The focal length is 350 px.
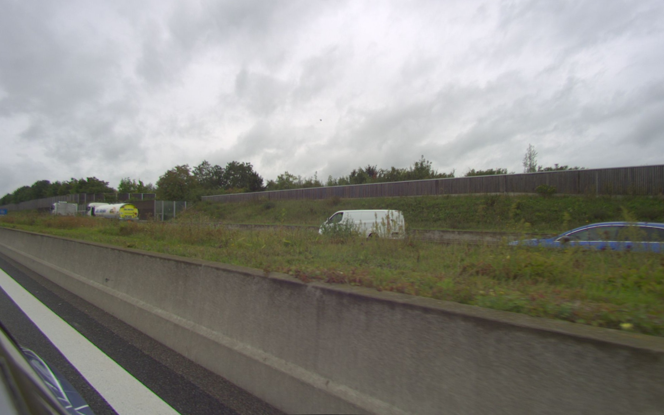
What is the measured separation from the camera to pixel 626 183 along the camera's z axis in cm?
2351

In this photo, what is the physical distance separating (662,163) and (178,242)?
2933 centimetres

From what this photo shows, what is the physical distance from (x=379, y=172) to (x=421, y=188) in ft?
22.6

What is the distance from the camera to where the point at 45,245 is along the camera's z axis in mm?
8536

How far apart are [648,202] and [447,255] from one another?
24937mm

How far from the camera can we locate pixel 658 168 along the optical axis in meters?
22.5

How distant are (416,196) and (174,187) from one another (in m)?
52.2

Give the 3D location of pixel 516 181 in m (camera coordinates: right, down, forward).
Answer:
(15.33, -1.98, 27.83)

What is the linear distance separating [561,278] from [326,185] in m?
41.6

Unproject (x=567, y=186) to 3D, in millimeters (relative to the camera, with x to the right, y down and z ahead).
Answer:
(17886, -1404, 25659)

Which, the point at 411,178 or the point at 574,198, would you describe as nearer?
the point at 574,198

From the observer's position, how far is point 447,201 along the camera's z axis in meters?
29.8

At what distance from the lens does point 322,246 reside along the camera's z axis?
7125 millimetres

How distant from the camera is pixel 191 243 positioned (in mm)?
7400

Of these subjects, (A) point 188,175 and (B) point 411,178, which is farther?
(A) point 188,175

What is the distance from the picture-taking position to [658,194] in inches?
883

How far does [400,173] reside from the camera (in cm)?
3805

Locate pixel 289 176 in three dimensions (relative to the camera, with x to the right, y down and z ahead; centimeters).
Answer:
(-575, -448, 5260)

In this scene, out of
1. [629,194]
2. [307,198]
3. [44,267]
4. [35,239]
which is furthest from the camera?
[307,198]

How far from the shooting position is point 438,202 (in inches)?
1181

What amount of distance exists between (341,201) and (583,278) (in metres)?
35.6

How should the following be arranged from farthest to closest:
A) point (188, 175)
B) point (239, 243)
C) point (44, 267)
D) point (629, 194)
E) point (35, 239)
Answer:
1. point (188, 175)
2. point (629, 194)
3. point (35, 239)
4. point (44, 267)
5. point (239, 243)

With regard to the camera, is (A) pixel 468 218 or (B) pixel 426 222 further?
(A) pixel 468 218
